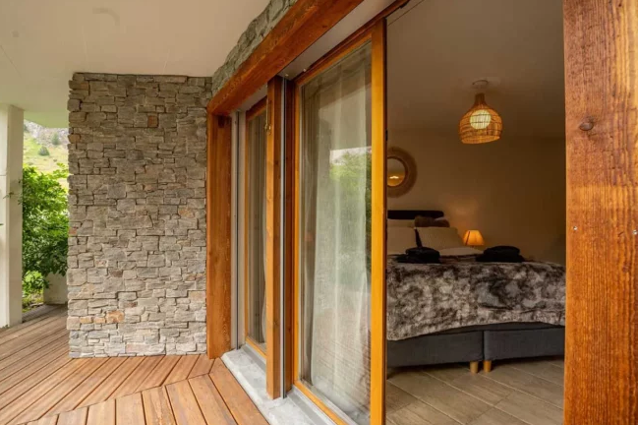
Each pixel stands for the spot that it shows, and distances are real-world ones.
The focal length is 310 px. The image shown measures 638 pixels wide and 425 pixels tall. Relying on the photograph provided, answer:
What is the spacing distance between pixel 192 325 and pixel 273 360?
117cm

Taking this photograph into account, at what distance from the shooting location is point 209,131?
2821 mm

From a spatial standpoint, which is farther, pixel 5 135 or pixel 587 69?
pixel 5 135

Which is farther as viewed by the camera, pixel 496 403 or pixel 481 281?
pixel 481 281

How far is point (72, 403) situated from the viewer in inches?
83.8

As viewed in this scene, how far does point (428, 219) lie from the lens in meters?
4.79

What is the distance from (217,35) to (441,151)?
3.97 m

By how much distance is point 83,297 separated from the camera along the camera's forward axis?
279 cm

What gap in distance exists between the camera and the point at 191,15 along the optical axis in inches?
76.5

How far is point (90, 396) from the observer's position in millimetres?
2212

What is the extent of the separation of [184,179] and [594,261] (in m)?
2.91

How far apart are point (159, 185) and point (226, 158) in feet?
2.13

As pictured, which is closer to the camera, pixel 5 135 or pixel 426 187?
pixel 5 135

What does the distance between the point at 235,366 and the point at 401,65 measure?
2937 millimetres

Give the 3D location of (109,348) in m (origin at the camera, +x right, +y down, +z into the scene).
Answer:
(-1.90, 1.23, 2.83)

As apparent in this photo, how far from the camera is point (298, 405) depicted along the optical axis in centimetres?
197

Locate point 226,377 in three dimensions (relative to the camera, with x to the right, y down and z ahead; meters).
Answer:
(-0.73, 1.31, 2.47)

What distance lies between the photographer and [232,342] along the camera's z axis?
2882 millimetres

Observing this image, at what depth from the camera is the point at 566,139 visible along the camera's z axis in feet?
2.02

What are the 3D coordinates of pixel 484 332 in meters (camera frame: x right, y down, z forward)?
(1.33, 0.96, 2.45)

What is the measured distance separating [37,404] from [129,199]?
159 cm

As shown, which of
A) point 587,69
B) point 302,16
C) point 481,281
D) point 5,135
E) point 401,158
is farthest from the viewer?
point 401,158

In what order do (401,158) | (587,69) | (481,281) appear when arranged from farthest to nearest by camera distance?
(401,158), (481,281), (587,69)
